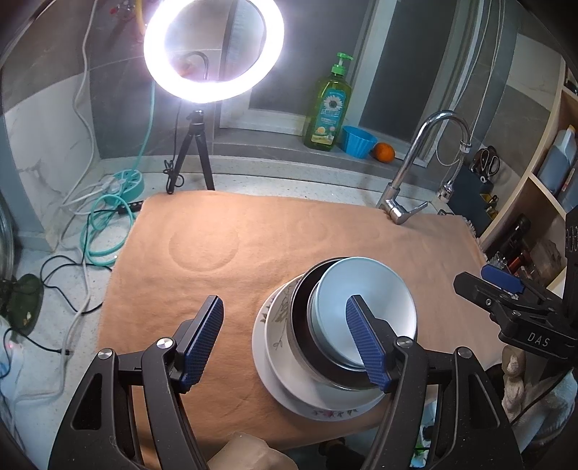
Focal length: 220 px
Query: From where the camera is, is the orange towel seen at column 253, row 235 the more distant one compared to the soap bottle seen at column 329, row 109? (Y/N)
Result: N
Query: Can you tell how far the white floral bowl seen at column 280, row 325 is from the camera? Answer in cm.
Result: 24.4 centimeters.
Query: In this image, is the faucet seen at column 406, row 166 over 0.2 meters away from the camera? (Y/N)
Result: Y
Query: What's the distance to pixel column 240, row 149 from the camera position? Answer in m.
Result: 0.525 meters or so.
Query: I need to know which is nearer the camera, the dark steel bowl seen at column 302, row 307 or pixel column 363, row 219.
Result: The dark steel bowl seen at column 302, row 307.
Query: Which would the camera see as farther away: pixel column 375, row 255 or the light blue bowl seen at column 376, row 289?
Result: Probably pixel column 375, row 255.
